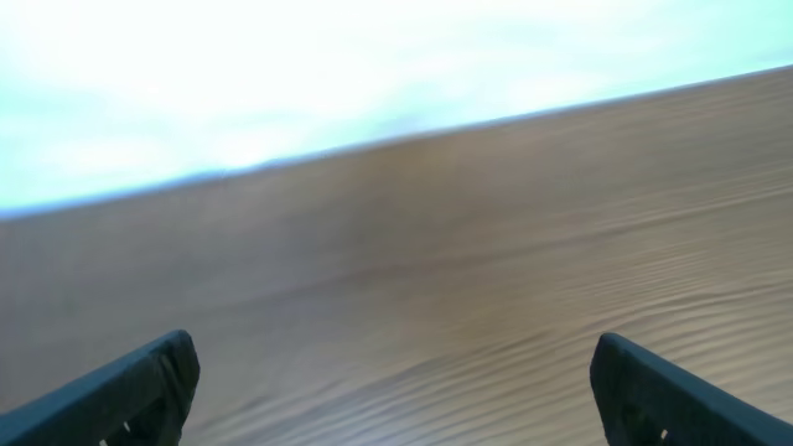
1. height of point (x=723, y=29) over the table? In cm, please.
around 8.2cm
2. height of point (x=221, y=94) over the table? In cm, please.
around 10.2cm
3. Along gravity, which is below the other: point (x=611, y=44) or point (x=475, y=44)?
point (x=611, y=44)
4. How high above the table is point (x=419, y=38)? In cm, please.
around 13.1cm
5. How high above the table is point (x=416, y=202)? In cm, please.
around 0.0cm
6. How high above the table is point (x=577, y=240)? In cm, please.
around 0.0cm
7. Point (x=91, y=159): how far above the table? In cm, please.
around 3.9cm
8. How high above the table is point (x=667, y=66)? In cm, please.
around 3.8cm
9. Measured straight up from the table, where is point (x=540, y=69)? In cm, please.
around 6.5cm
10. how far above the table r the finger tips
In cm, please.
around 29.3cm
